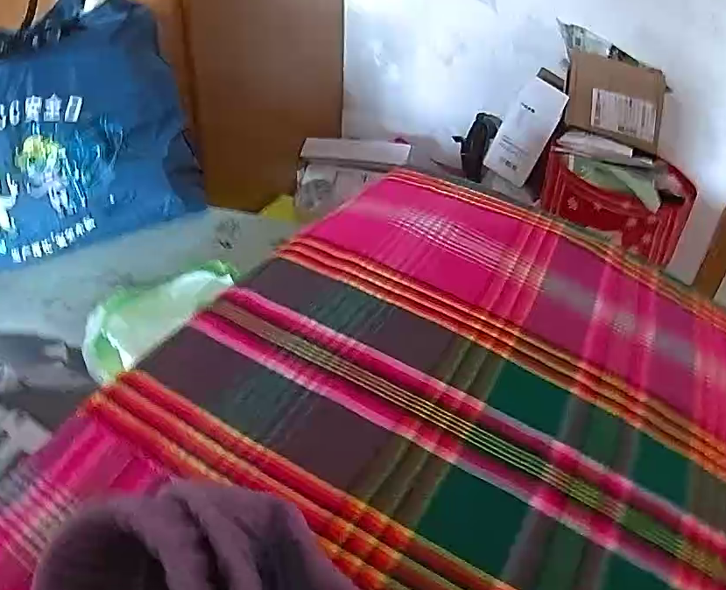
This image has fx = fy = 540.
<question>Which one is closer up, pixel (278, 98) or pixel (589, 538)?</question>
<answer>Pixel (589, 538).</answer>
<question>I need to know which is nearer the camera, pixel (461, 15) or pixel (109, 320).</question>
<answer>Pixel (109, 320).</answer>
<question>How far is pixel (391, 91) located from pixel (461, 15)? No need to be exact.</question>
<answer>0.27 m.</answer>
<question>Check whether the distance from the camera to pixel (651, 380) is below 0.11 m.</question>
<answer>Nope.</answer>
<question>Please tell me the depth of pixel (535, 37) as seen from the camera. No need to be exact.</question>
<answer>1.02 m.</answer>
